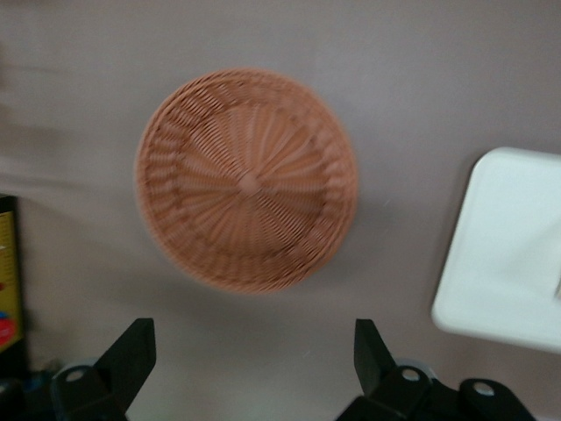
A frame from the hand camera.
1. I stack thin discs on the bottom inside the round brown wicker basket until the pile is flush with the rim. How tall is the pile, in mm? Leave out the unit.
47
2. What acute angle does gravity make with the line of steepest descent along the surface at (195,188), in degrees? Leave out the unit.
86
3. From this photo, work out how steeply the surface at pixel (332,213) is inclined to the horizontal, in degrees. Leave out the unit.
51
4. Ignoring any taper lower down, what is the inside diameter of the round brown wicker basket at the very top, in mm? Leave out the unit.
277
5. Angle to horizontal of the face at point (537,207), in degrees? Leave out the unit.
1
